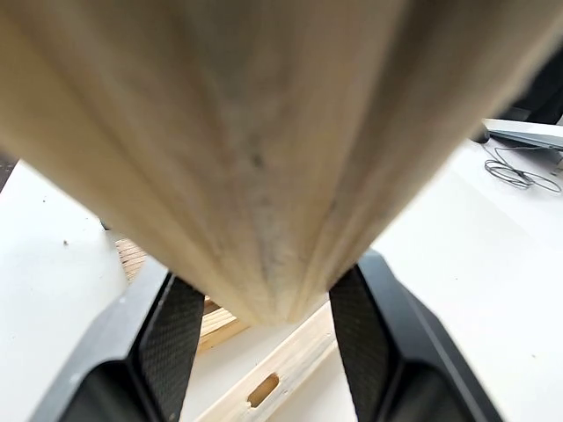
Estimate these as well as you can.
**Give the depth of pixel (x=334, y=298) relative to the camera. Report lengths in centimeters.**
around 8.5 centimeters

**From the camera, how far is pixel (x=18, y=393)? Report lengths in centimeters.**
around 19.3 centimeters

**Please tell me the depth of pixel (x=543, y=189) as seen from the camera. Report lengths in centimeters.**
around 59.2 centimeters

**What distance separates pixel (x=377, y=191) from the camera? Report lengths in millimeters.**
around 56 millimeters

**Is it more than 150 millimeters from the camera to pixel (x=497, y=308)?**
yes

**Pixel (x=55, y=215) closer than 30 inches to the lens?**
yes

